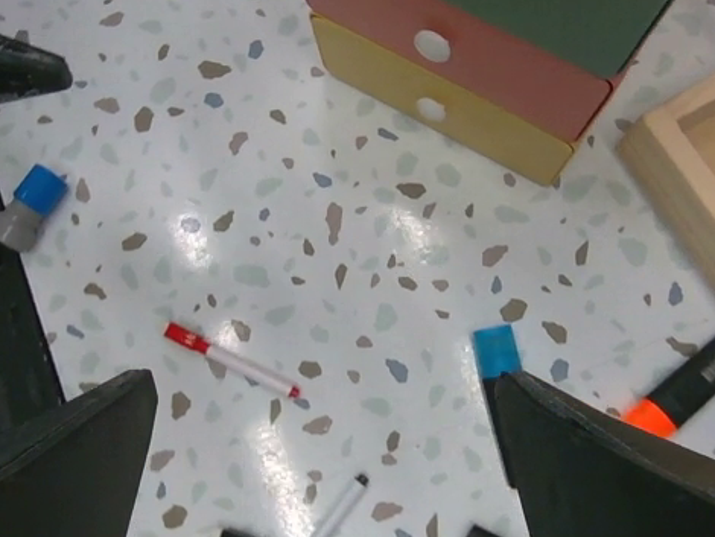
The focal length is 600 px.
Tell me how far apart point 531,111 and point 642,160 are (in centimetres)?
10.9

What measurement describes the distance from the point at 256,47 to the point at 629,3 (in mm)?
306

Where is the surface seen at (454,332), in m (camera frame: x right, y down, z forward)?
(0.066, 0.044, 0.413)

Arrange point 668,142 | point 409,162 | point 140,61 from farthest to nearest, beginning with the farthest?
point 140,61 → point 409,162 → point 668,142

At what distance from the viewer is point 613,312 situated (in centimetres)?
40.6

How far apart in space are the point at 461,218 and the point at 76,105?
0.32 meters

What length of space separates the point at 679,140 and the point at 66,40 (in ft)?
1.51

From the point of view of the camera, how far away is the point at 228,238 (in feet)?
1.45

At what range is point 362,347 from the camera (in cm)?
41.6

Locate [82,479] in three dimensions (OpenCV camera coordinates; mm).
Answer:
(-49, 38, 102)

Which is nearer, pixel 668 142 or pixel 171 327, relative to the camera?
pixel 668 142

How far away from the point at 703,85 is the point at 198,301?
35.7cm

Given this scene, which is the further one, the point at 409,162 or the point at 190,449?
the point at 409,162

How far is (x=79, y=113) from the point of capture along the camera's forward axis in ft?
1.56

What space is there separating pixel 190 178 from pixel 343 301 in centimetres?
15.1

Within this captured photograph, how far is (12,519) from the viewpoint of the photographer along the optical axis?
79mm

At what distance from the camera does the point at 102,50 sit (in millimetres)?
484

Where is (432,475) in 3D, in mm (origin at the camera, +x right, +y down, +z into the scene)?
(50, 138, 393)

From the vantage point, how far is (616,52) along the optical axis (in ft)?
0.86

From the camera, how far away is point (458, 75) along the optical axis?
0.35 m

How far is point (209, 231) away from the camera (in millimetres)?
444

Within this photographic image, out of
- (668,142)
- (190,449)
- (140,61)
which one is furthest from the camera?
(140,61)

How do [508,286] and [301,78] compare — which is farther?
[301,78]
